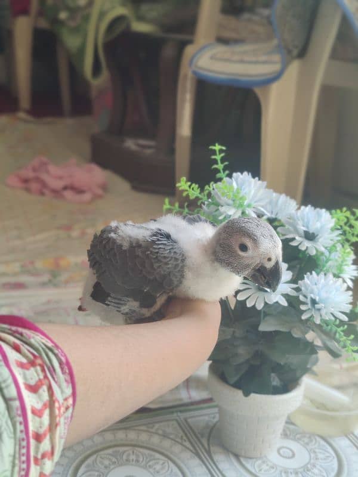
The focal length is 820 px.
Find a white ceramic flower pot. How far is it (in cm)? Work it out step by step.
Location: (250, 417)
Edges: (212, 396), (283, 426)
Span in pixels = sqrt((283 - 212)^2 + (426 - 396)^2) = 77 px
Physical span: about 8.8 cm
Distance = focal length * physical span / span in pixels = 820 * 8.8 / 77 = 93.7 cm
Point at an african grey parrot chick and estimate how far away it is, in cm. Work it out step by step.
Location: (175, 265)
Edges: (86, 282), (281, 245)
Span in pixels = sqrt((281 - 86)^2 + (282 - 245)^2) = 198 px
Physical span: about 20.2 cm
Distance = focal length * physical span / span in pixels = 820 * 20.2 / 198 = 83.7 cm
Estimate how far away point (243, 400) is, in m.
0.931
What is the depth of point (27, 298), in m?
1.390
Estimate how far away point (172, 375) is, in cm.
77.9
